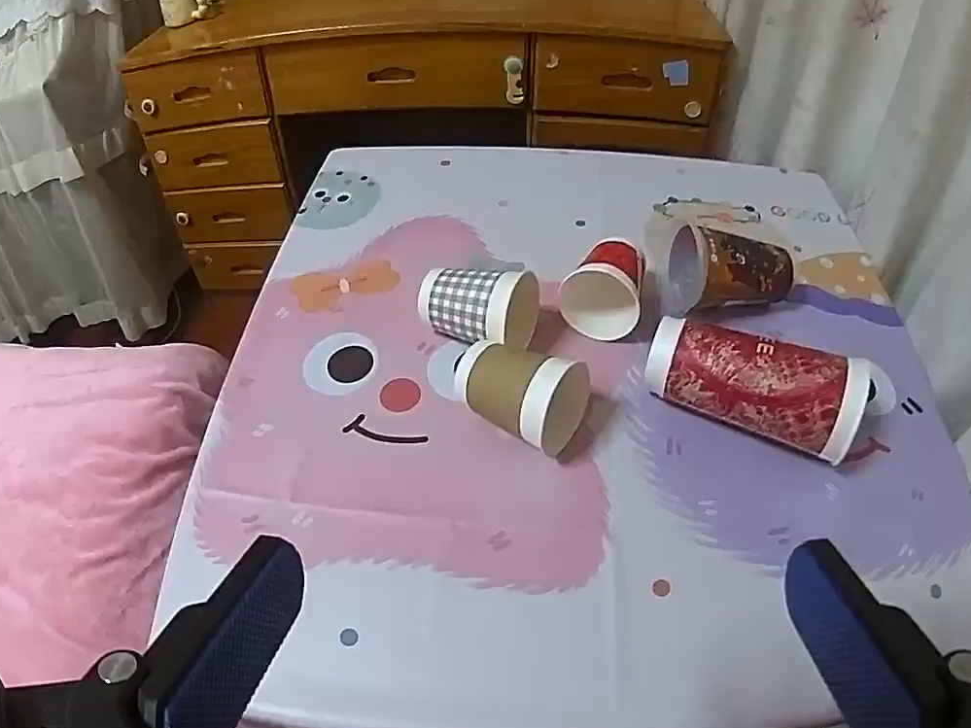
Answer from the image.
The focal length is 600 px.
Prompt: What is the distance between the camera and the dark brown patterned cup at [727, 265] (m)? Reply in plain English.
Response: The dark brown patterned cup at [727, 265] has a depth from the camera of 0.595m.

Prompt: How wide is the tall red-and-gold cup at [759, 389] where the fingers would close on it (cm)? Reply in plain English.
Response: A gripper closing on the tall red-and-gold cup at [759, 389] needs an opening of about 8.4cm.

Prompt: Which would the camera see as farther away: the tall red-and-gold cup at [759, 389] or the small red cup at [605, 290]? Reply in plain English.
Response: From the camera's viewpoint, the farther of the tall red-and-gold cup at [759, 389] and the small red cup at [605, 290] is the small red cup.

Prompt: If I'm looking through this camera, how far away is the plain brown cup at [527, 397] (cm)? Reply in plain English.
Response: In this image, the depth of the plain brown cup at [527, 397] is roughly 49.4cm.

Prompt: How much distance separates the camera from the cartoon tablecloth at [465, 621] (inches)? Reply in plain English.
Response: The depth of the cartoon tablecloth at [465, 621] is 16.8in.

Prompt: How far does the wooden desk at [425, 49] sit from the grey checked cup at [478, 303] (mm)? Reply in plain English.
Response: A straight line from the grey checked cup at [478, 303] to the wooden desk at [425, 49] would be 921mm long.

